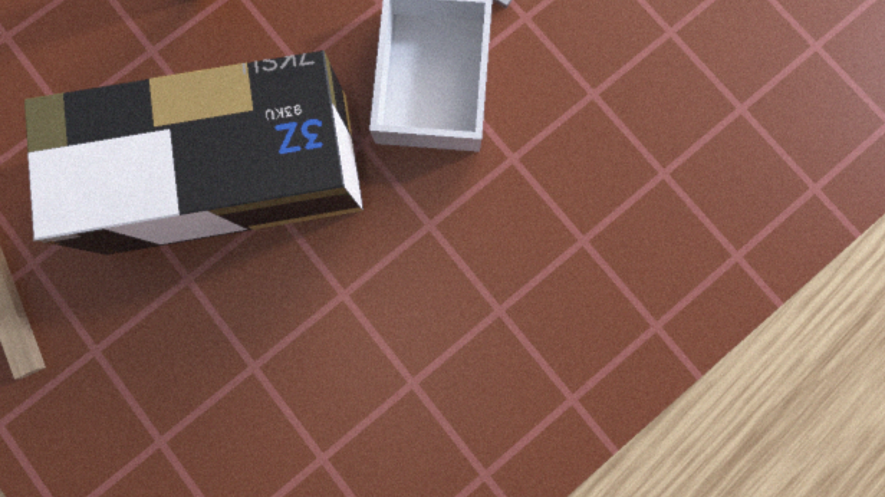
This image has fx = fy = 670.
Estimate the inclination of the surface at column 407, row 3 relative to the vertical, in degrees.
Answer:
1
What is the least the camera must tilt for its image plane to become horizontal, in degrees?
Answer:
7
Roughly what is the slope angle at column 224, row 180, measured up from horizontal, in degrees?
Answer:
0
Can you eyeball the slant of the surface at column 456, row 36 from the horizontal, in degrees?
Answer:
0
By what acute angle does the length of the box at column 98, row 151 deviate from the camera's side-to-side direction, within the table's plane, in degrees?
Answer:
10
